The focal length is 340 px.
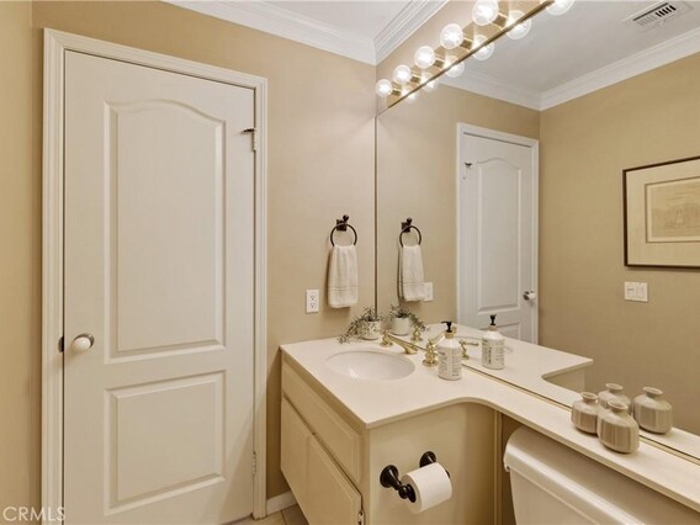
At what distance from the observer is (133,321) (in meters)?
1.44

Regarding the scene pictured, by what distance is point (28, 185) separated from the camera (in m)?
1.25

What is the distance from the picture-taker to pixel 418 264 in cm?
172

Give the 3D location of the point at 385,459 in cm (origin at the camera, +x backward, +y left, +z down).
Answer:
(-103, -11, 59)

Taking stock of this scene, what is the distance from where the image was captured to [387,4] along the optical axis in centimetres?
164

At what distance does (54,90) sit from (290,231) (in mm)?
1053

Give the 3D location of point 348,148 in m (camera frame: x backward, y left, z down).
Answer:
(-1.90, 0.01, -0.64)

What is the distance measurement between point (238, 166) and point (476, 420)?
146 centimetres

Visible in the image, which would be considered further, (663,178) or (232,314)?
(232,314)

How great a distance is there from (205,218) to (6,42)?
2.65 ft

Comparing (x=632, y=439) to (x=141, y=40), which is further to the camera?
(x=141, y=40)

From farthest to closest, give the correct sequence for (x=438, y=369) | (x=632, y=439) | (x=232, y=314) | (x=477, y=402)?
1. (x=232, y=314)
2. (x=438, y=369)
3. (x=477, y=402)
4. (x=632, y=439)

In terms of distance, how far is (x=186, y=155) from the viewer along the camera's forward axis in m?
1.51

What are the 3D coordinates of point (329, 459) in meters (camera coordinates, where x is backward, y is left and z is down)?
(-1.23, 0.07, 0.71)

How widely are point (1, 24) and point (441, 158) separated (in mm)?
1594

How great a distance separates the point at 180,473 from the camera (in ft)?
5.01

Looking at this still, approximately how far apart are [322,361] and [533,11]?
1.54 metres

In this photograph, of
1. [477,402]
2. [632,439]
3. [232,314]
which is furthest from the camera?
[232,314]

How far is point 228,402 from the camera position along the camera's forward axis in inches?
63.6

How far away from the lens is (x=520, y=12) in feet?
3.95

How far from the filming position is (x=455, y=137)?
1.50 metres

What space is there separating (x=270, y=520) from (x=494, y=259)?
1638 mm

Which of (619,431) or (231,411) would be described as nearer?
(619,431)
